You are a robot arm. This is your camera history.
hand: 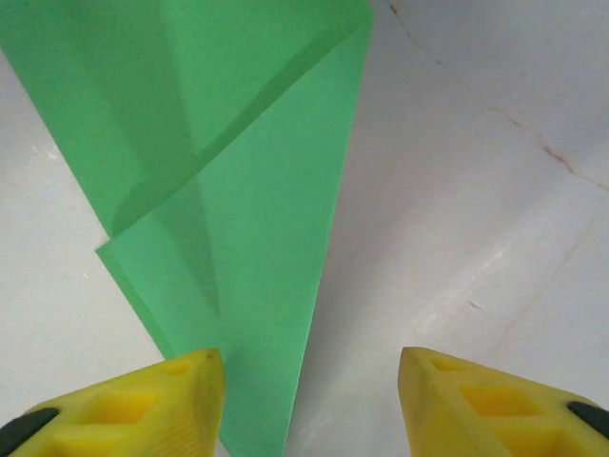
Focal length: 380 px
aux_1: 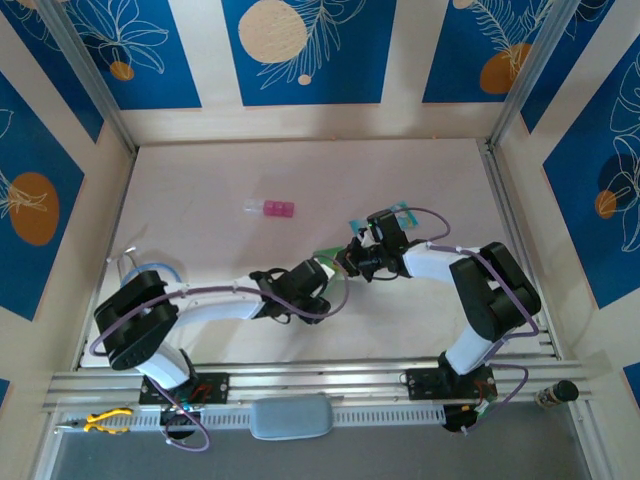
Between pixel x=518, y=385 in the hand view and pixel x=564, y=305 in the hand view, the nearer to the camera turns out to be pixel x=518, y=385 in the hand view.
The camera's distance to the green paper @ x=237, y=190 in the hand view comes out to 12.0 cm.
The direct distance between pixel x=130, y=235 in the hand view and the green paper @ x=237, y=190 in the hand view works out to 3.7 cm.
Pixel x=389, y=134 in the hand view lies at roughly 12.6 cm from the camera.
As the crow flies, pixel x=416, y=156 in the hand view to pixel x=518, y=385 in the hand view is 7.8 cm.
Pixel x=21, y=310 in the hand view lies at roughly 11.6 cm from the camera.
